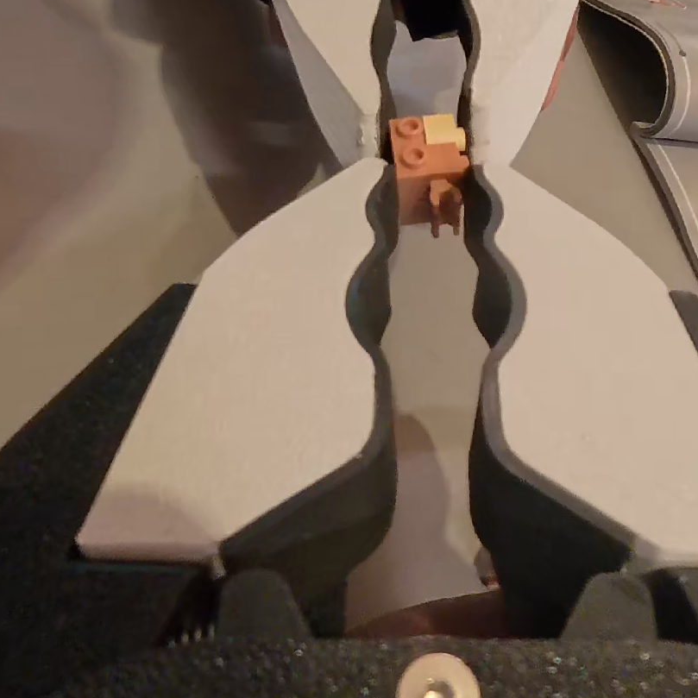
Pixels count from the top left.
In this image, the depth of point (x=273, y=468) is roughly 7.5 centimetres.
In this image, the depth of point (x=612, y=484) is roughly 7.0 centimetres.
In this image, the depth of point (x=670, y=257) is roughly 25.2 centimetres.
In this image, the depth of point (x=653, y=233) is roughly 25.6 centimetres.
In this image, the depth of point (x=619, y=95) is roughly 29.4 centimetres.
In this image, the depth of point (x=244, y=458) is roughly 7.6 centimetres.
